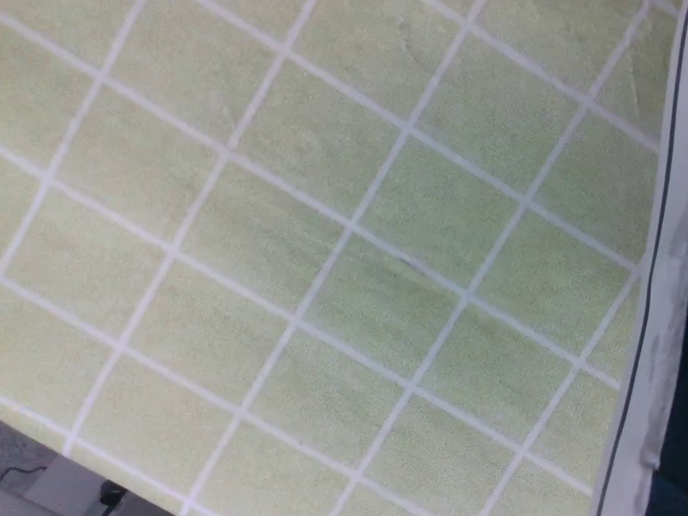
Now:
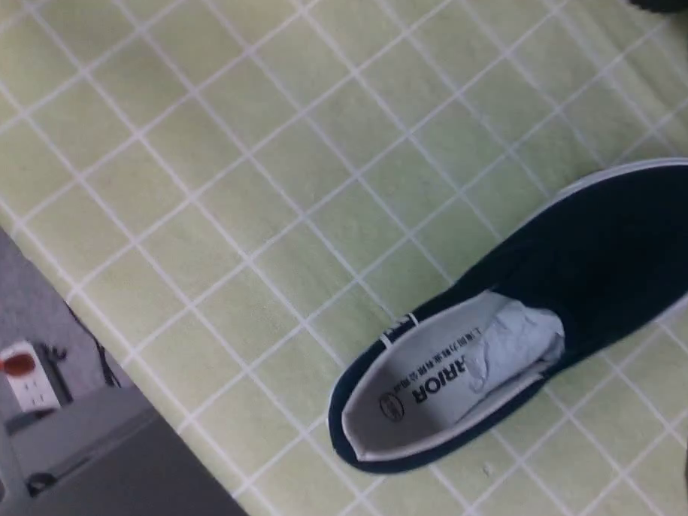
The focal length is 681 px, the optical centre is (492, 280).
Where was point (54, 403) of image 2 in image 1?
hidden
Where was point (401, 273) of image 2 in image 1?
[415, 198]
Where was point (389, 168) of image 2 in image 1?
[334, 23]
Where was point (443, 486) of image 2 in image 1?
[578, 489]
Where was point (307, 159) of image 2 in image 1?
[194, 56]
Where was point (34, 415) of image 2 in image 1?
hidden
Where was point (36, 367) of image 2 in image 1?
hidden
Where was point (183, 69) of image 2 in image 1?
out of view
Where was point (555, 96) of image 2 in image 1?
out of view
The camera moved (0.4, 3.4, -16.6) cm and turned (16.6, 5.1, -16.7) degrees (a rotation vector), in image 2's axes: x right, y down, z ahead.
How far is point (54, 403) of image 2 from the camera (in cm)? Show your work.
Match in image 1: hidden, so can't triangulate
Estimated depth ≈ 108.3 cm
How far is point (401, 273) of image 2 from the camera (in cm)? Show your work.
Match in image 1: (415, 198)
Lens distortion: small
With the camera's turn undone = (415, 198) rotated by (-16.6, -5.1, 16.7) degrees = (351, 366)
Shift in y = 366 − 273 = 93 px
Pixels from centre = 366 − 280 = 86 px
Depth = (focal length × move down − pixels from centre × move ahead) / shift = (681 × 3.4 − 86 × (-16.6)) / 93 = (2315.4 − (-1427.6)) / 93 = 3743 / 93 = 40.2 cm
